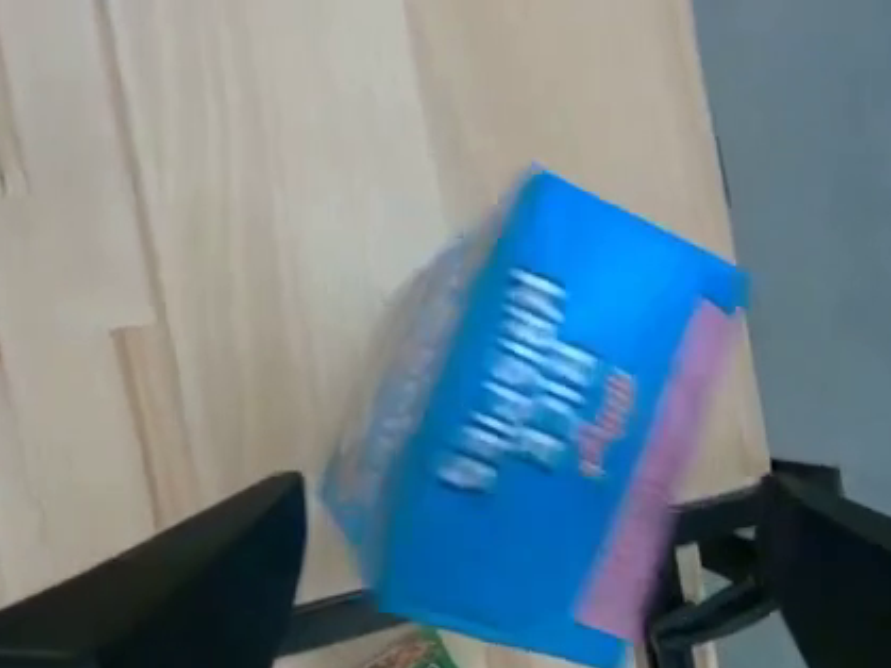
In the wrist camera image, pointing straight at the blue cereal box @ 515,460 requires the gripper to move up.
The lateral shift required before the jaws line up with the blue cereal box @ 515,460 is 0.4 cm to the left.
